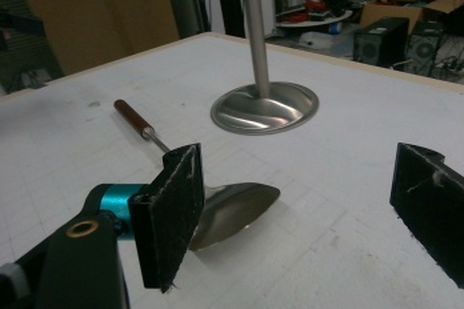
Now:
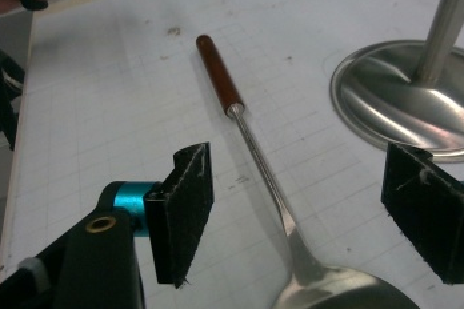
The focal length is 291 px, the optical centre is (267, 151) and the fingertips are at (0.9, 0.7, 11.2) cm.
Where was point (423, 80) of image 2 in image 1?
[260, 95]
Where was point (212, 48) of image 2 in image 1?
[127, 106]
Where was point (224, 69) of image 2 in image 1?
[138, 115]
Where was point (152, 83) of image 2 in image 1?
[82, 135]
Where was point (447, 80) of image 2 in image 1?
[274, 93]
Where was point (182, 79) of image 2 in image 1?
[105, 128]
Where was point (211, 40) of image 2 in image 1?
[125, 102]
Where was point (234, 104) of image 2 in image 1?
[146, 128]
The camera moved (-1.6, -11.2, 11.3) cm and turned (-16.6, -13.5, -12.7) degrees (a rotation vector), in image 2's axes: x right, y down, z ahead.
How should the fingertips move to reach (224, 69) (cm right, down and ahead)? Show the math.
Match in image 1: (138, 115)
Lens distortion: small
Without the rotation = (138, 115) rotated by (16.6, 13.5, 12.7) degrees = (226, 8)
Shift in y = 8 − 69 = -61 px
Pixels from centre = 8 − 151 = -143 px
Depth = (focal length × move down − pixels from centre × move ahead) / shift = (291 × (-11.2) − (-143) × 11.3) / (-61) = (-3259.2 − (-1615.9)) / (-61) = -1643.3 / (-61) = 26.9 cm
Right of the camera = (x − centre x) × depth / focal length = (224 − 267) × 26.9 / 291 = -4.0 cm
Down from the camera = (y − centre y) × depth / focal length = (69 − 151) × 26.9 / 291 = -7.6 cm
Offset = (right, down, depth) − fingertips = (-4.0, -7.6, 26.9) − (0.9, 0.7, 11.2) = (-4.9, -8.3, 15.7) cm
Between the fingers? no
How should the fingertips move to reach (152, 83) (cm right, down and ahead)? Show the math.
Match in image 1: (82, 135)
Lens distortion: small
Without the rotation = (82, 135) rotated by (16.6, 13.5, 12.7) degrees = (174, 21)
Shift in y = 21 − 83 = -62 px
Pixels from centre = 21 − 151 = -130 px
Depth = (focal length × move down − pixels from centre × move ahead) / shift = (291 × (-11.2) − (-130) × 11.3) / (-62) = (-3259.2 − (-1469)) / (-62) = -1790.2 / (-62) = 28.9 cm
Right of the camera = (x − centre x) × depth / focal length = (152 − 267) × 28.9 / 291 = -11.4 cm
Down from the camera = (y − centre y) × depth / focal length = (83 − 151) × 28.9 / 291 = -6.8 cm
Offset = (right, down, depth) − fingertips = (-11.4, -6.8, 28.9) − (0.9, 0.7, 11.2) = (-12.3, -7.5, 17.7) cm
Between the fingers? no
